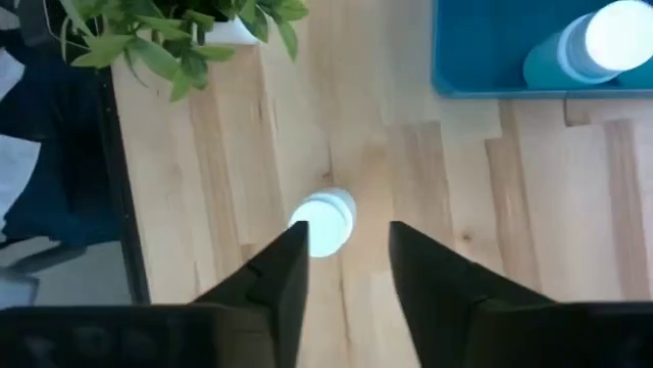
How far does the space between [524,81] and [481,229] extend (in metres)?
0.12

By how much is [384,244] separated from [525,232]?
0.11 meters

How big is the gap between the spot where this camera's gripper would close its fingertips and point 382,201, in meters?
0.16

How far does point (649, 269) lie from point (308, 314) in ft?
0.85

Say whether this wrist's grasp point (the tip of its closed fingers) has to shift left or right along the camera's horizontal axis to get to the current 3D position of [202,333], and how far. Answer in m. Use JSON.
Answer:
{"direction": "left", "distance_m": 0.023}

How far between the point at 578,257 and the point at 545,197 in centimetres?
5.1

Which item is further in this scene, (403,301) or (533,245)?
(533,245)

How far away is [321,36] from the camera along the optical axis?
26.5cm

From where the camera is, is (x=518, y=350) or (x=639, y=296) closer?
(x=518, y=350)

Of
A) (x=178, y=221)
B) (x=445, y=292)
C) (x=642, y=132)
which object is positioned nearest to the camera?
(x=445, y=292)

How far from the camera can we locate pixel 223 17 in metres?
0.20

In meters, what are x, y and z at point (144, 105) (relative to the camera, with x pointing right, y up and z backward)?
(-0.160, 0.067, -0.294)

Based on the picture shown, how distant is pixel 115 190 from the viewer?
303 mm

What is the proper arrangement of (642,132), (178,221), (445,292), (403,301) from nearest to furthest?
(445,292), (403,301), (642,132), (178,221)

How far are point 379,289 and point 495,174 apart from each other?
12.9cm

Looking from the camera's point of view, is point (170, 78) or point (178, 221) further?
point (178, 221)

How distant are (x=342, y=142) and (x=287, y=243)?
7.55 inches

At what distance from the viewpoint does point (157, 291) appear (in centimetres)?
30.7

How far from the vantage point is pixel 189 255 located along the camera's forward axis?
0.981ft

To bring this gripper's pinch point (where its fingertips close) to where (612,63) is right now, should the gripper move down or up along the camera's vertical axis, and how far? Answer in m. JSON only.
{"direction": "up", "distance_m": 0.079}

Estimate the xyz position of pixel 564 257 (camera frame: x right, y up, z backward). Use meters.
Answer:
(0.182, -0.057, -0.249)

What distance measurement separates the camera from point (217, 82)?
282 mm

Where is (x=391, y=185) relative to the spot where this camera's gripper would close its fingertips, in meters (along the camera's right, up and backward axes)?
(0.043, 0.015, -0.157)

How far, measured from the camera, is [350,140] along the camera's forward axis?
0.27m

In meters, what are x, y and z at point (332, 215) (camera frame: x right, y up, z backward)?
(0.005, -0.021, -0.205)

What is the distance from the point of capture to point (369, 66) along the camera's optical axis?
262mm

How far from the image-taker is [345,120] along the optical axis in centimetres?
26.8
